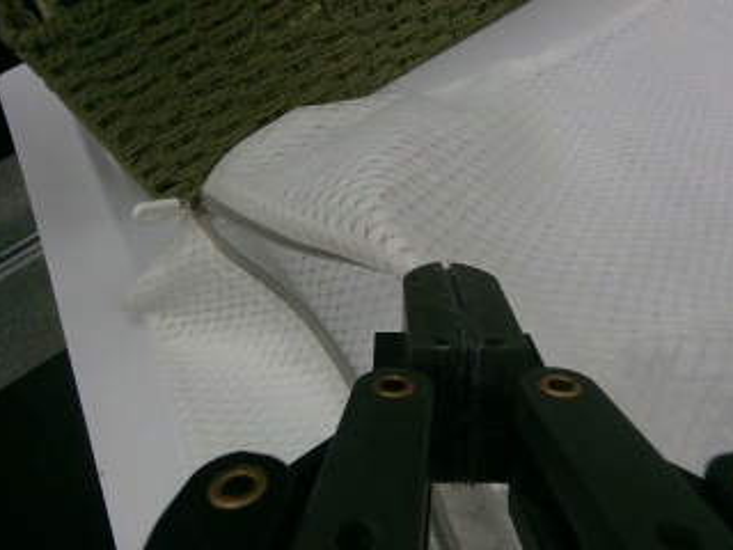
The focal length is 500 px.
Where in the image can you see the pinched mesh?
[376, 234]

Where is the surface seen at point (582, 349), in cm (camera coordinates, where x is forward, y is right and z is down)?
(21.3, 9.6, 3.3)

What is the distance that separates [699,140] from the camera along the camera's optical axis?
250mm

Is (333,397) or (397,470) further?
(333,397)

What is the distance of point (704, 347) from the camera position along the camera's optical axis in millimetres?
200

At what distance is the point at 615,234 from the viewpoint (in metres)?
0.236

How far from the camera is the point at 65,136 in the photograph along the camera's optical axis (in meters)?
0.394

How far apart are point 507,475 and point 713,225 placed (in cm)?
21.2

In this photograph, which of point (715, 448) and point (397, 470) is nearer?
point (397, 470)

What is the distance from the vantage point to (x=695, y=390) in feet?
0.630

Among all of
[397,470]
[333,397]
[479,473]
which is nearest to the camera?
[397,470]

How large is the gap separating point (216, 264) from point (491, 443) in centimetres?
19.5

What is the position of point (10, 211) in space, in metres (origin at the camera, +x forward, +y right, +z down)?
(1.462, -0.995, -0.177)

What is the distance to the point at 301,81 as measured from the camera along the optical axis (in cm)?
30.4

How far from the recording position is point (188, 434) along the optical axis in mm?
241

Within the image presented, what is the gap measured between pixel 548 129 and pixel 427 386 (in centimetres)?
25.1

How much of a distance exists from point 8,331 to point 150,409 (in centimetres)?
121.2

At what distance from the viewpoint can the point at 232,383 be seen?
24.9 centimetres
